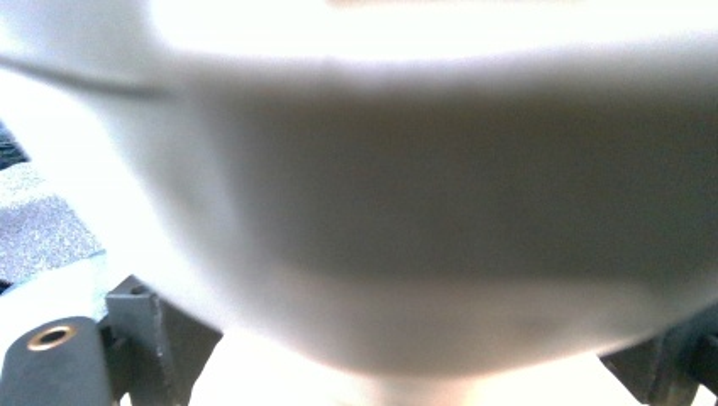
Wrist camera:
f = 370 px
[request] Estimate the distance between the camera and pixel (166, 376). (in centimetres) Number only.
[reply] 6.9
[request] What's the z-distance of pixel (143, 322) from the camera in centimetres? Number only.
[reply] 6.7
[request] How much is the distance from pixel (178, 361) to pixel (166, 376) in centimetres? Number only.
[reply] 0.3
[request] Estimate how far from the lens pixel (178, 361) is. (in centimetres) Number only.
[reply] 7.1
